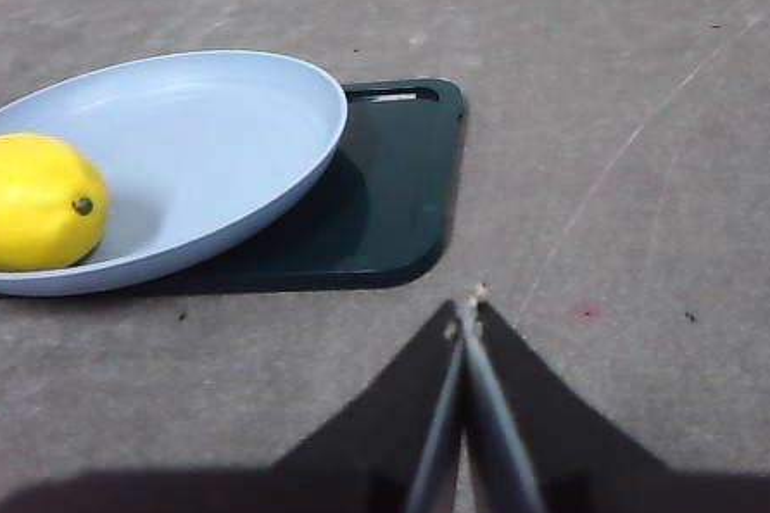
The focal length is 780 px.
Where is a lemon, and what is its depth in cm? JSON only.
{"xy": [19, 199], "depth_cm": 29.4}
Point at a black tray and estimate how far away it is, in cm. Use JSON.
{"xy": [368, 228], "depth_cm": 33.8}
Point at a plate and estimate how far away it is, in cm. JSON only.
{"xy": [206, 142], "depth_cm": 40.2}
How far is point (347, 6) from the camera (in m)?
0.567
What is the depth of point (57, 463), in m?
0.257
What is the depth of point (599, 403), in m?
0.258
